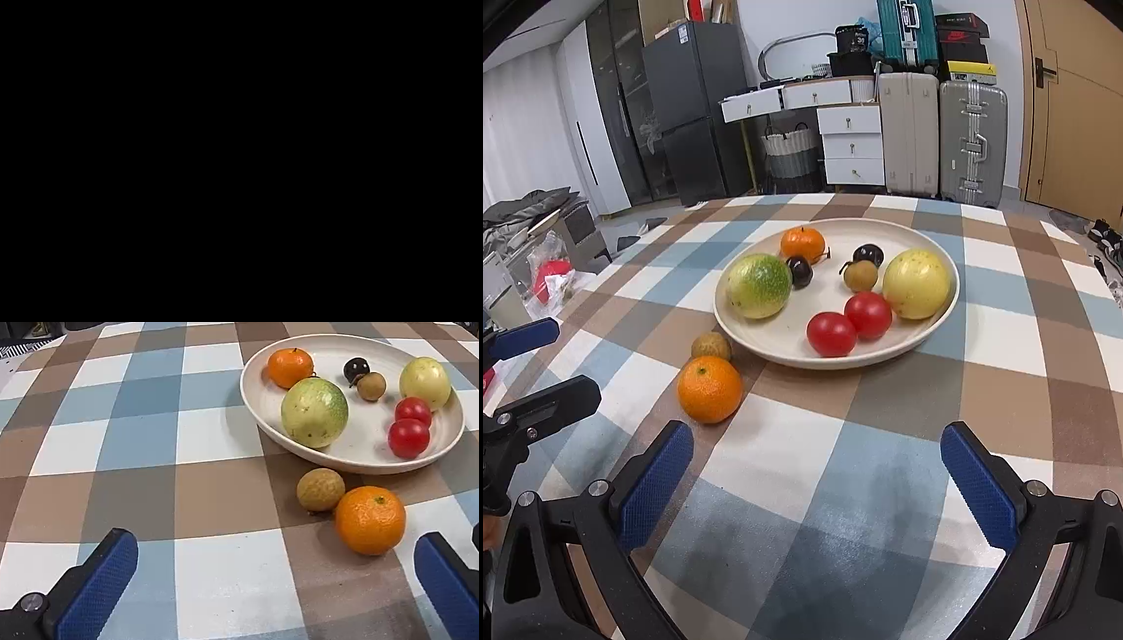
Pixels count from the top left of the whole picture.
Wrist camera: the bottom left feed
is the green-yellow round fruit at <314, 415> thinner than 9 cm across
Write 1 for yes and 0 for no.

1

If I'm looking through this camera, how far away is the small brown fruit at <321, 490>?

That's 22.9 cm.

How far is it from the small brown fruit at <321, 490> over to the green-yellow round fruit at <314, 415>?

About 6.1 cm, straight-line.

